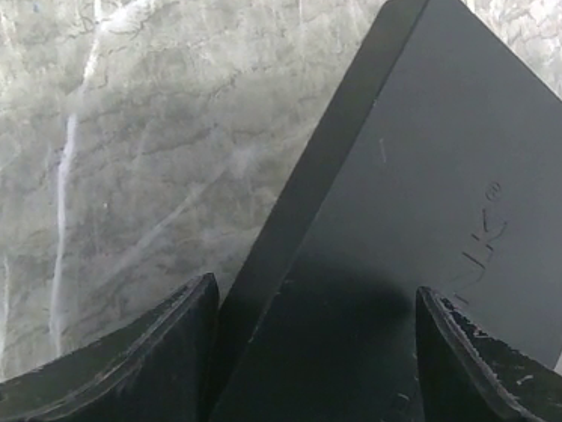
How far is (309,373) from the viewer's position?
0.14 m

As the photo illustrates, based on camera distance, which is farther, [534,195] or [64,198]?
[534,195]

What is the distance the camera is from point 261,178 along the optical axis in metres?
0.16

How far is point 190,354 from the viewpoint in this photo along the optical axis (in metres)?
0.12

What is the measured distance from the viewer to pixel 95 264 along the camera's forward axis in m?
0.14

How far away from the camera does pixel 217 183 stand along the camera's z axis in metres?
0.15

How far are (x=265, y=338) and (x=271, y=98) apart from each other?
63mm

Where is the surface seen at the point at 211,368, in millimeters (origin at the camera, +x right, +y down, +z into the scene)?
(-16, 37, 141)

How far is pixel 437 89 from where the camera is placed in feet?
0.48

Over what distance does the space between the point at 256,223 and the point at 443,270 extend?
0.05 metres

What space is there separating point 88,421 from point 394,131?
0.313ft

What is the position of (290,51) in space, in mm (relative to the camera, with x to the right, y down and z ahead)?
(3, -42, 159)

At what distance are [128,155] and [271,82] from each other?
1.64 inches

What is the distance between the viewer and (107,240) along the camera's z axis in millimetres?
145

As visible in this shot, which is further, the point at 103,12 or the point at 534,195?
the point at 534,195

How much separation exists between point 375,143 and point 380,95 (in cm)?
1.1

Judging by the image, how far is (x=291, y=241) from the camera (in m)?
0.14

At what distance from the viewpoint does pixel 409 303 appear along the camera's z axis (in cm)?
14.9

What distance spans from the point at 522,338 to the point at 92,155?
12.8 cm

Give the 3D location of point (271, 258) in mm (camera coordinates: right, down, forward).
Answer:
(-2, 12, 144)

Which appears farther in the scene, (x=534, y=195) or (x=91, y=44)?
(x=534, y=195)
